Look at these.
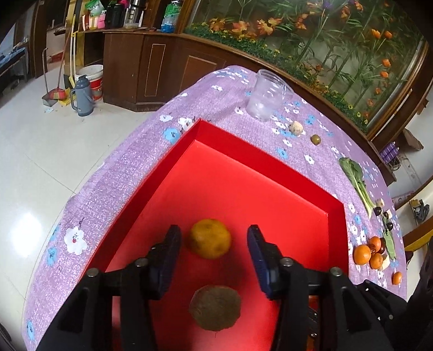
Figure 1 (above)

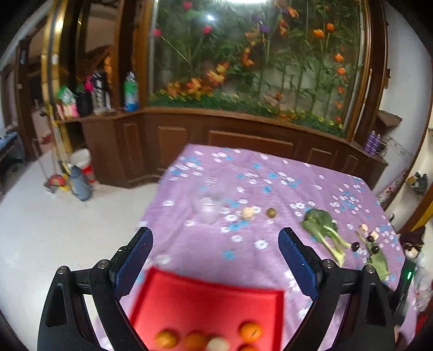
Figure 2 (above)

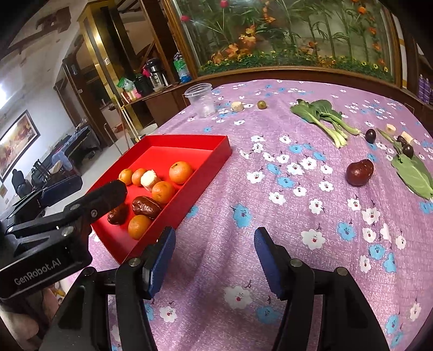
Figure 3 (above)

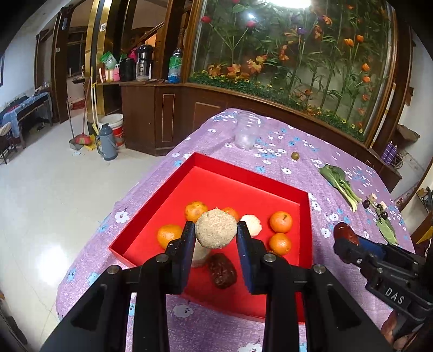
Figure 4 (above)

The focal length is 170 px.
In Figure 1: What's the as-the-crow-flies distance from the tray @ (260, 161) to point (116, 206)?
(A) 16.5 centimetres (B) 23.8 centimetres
A
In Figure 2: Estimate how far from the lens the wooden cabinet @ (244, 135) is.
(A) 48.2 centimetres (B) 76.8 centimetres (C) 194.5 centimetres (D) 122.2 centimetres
D
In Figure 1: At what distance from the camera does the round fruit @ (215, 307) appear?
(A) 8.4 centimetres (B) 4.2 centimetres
A
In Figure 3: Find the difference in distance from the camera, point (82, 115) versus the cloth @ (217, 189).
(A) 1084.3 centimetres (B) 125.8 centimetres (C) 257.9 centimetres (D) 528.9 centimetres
C
